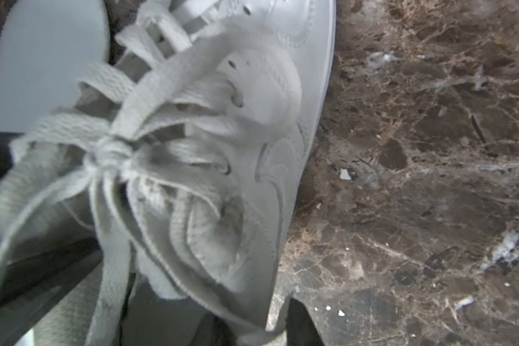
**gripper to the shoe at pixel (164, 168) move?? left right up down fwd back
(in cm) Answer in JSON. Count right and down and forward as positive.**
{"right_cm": -2.3, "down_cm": -5.3, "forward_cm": 0.0}

